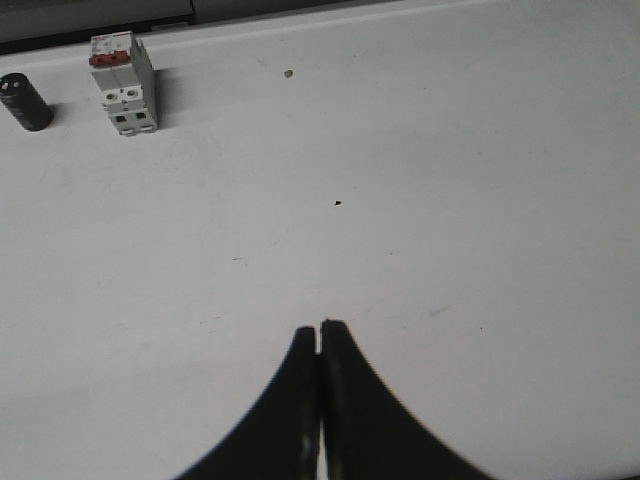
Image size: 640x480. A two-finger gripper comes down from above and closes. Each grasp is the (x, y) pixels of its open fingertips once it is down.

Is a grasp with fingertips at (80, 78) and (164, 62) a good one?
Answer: Yes

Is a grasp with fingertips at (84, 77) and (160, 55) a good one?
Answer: Yes

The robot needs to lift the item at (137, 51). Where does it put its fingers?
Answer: [[89, 77], [155, 66]]

